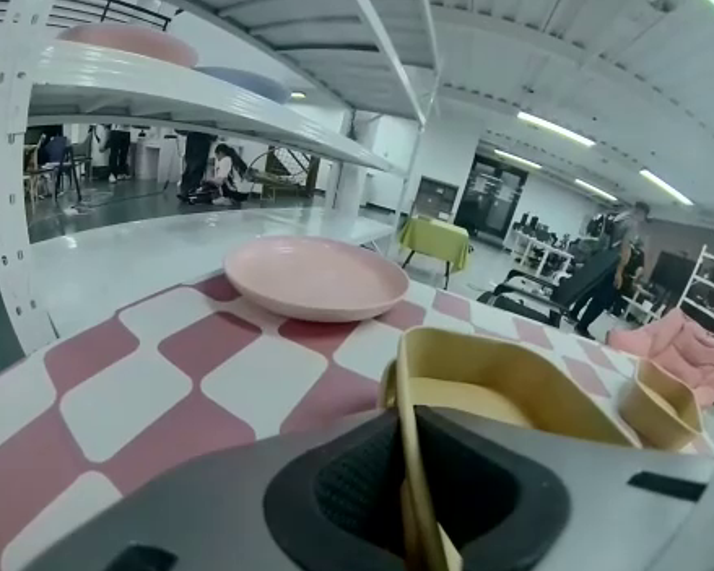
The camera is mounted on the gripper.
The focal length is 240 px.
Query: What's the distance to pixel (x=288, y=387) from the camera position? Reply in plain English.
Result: From the viewpoint of this photo, pixel (x=288, y=387) is 184 mm away.
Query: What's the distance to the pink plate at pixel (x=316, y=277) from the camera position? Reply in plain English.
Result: From the viewpoint of this photo, the pink plate at pixel (x=316, y=277) is 374 mm away.
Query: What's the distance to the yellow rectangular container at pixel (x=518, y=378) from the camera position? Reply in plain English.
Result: From the viewpoint of this photo, the yellow rectangular container at pixel (x=518, y=378) is 141 mm away.
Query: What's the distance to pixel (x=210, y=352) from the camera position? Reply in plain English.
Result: From the viewpoint of this photo, pixel (x=210, y=352) is 200 mm away.
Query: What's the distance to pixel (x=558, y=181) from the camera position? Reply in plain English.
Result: From the viewpoint of this photo, pixel (x=558, y=181) is 3897 mm away.
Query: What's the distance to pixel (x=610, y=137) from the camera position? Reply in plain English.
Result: From the viewpoint of this photo, pixel (x=610, y=137) is 2225 mm away.
